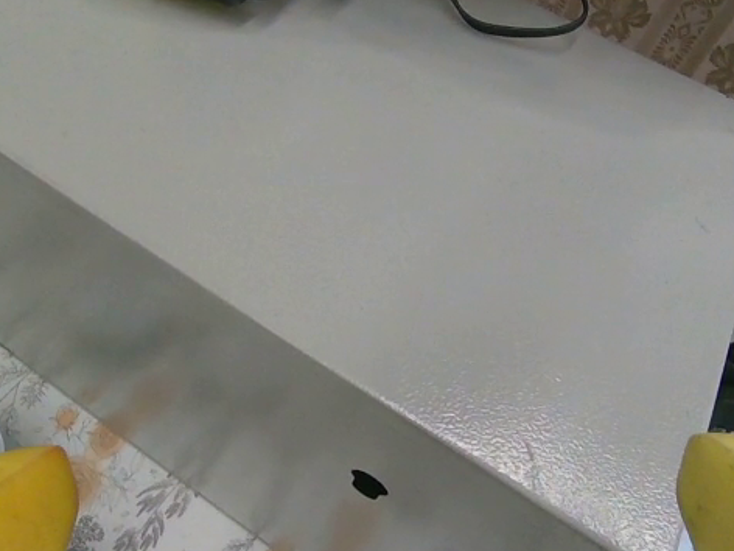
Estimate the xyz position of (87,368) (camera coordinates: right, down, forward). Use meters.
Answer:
(-0.167, 0.055, 0.362)

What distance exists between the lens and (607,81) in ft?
0.84

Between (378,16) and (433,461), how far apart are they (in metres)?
0.18

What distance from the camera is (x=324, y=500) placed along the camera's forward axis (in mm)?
270

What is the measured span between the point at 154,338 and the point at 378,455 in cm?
10.2

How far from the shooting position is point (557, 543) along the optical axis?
0.546 feet

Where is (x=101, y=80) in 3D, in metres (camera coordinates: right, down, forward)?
(-0.095, -0.070, 0.212)

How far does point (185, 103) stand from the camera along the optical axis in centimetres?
21.1

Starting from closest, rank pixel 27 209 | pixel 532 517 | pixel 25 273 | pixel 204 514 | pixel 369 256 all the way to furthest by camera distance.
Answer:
1. pixel 532 517
2. pixel 369 256
3. pixel 27 209
4. pixel 25 273
5. pixel 204 514

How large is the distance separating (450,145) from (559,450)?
111 millimetres

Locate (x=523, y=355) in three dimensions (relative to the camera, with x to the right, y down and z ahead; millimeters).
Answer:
(45, 23, 178)

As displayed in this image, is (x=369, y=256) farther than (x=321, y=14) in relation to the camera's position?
No

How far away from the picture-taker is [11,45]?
0.702 ft

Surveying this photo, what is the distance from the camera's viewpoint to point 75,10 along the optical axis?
0.753 feet

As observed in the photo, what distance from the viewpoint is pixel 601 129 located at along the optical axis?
0.24 meters

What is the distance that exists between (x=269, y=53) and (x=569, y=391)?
0.16 m

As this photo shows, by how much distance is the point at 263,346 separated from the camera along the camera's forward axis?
181mm

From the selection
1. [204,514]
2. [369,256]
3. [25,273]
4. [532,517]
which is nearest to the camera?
[532,517]

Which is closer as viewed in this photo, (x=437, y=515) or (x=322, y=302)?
(x=322, y=302)

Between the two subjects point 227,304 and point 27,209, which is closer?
point 227,304

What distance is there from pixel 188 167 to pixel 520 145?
12.0 cm

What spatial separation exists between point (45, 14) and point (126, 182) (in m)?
0.09

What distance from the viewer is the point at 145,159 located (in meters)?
0.20
